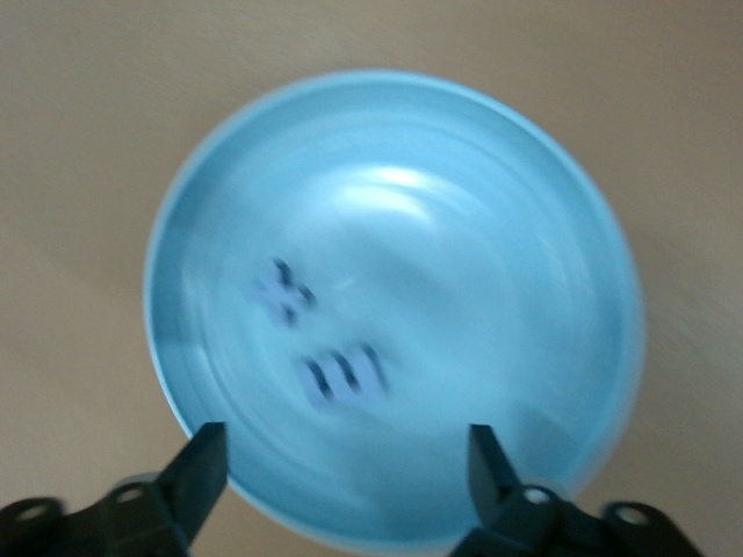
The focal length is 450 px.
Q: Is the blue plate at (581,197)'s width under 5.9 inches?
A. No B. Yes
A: A.
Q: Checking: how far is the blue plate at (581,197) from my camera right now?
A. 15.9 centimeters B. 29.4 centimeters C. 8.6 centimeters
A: A.
